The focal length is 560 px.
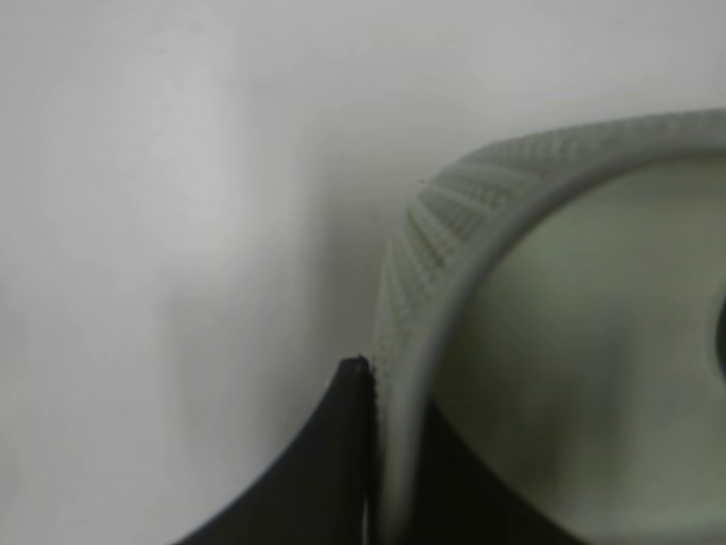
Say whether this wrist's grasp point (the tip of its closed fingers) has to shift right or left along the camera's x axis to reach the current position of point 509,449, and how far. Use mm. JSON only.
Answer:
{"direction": "right", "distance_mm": 42}

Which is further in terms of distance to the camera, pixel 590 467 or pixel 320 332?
pixel 320 332

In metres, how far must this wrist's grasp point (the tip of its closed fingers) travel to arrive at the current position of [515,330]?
0.065

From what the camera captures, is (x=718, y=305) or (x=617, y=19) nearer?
(x=718, y=305)

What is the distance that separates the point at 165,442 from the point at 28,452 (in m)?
0.045

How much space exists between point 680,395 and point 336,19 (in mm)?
165

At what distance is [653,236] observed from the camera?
0.562 ft

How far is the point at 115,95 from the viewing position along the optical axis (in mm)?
181

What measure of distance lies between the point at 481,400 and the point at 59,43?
0.171 metres

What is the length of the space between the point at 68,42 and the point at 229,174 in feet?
0.205

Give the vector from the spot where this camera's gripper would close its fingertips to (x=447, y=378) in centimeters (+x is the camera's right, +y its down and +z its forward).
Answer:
(2.3, 0.5, 4.6)

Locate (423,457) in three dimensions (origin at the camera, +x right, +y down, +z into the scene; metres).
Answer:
(0.009, 0.029, 0.081)

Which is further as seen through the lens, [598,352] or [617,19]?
[617,19]

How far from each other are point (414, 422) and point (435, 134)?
0.131m

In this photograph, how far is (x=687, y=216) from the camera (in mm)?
172

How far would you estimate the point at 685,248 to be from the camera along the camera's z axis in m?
0.173

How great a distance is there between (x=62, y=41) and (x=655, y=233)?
193 mm

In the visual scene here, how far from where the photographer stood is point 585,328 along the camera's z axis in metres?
0.171

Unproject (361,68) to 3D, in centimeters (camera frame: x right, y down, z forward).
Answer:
(-0.1, -6.4, 19.2)

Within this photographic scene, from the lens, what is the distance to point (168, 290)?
194 mm

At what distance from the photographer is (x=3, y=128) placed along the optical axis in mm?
178

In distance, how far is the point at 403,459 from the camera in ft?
0.266

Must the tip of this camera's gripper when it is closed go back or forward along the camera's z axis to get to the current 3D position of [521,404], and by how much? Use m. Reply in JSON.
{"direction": "forward", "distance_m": 0.049}

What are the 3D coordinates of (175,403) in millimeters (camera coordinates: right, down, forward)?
(-67, 53, 200)

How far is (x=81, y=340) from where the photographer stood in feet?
0.629
